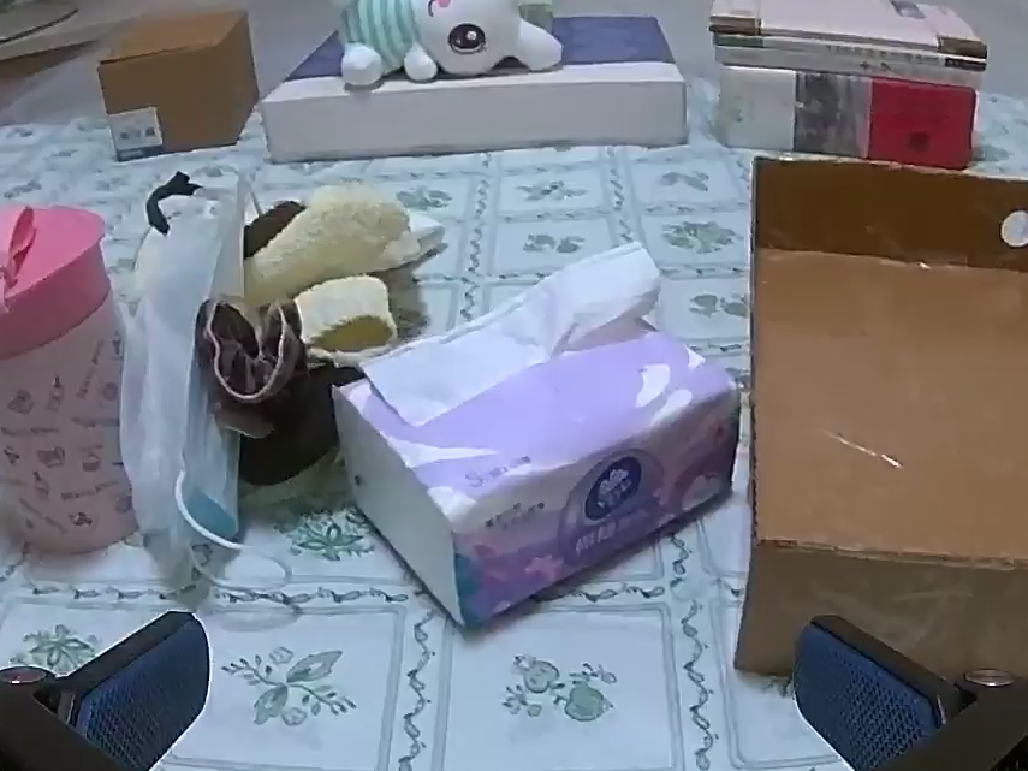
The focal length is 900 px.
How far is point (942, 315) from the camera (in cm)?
48.1
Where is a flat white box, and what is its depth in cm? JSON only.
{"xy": [481, 111], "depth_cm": 70.9}
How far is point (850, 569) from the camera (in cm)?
26.8
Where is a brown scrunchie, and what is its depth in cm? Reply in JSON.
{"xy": [249, 357], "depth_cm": 35.5}
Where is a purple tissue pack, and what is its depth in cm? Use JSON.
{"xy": [565, 466], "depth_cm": 31.5}
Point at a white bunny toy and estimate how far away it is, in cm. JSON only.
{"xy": [439, 15], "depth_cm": 68.2}
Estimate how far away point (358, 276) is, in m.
0.471
